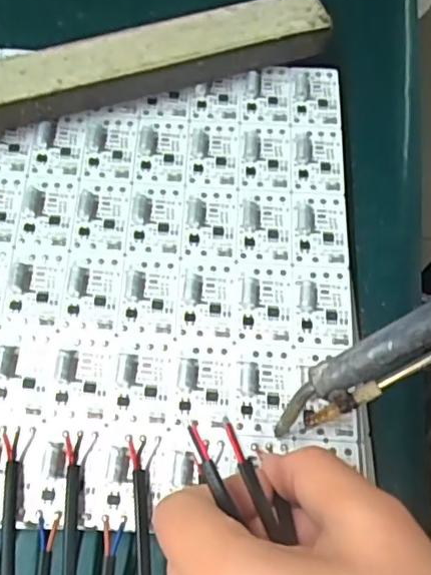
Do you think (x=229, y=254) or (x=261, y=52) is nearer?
(x=229, y=254)

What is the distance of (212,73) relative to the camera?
309 mm

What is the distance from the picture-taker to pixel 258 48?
1.008ft

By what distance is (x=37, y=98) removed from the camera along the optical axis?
27.7 cm

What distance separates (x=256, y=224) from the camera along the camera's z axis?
0.280 m

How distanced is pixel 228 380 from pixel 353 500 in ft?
0.273

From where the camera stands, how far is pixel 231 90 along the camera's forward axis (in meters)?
0.318

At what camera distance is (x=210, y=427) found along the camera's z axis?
235mm

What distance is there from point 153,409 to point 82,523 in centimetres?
5.3

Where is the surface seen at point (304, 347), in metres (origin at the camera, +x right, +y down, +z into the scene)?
(0.038, 0.026, 0.255)

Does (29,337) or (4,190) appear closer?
(29,337)

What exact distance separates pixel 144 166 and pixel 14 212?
0.067 meters

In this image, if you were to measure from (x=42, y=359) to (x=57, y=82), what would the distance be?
13.2 cm

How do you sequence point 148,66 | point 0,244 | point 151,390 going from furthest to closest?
point 148,66 > point 0,244 > point 151,390

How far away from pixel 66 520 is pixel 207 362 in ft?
0.284

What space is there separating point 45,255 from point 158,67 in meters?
0.107

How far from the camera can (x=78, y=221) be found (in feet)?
0.896

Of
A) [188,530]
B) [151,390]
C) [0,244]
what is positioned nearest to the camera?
[188,530]

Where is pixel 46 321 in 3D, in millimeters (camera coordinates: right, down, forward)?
(-74, 15, 249)

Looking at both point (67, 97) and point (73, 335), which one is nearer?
point (73, 335)

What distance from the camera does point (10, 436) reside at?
0.224 meters

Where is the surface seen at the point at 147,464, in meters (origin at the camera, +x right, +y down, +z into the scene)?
(-0.027, 0.071, 0.225)

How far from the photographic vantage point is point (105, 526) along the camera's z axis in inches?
8.37
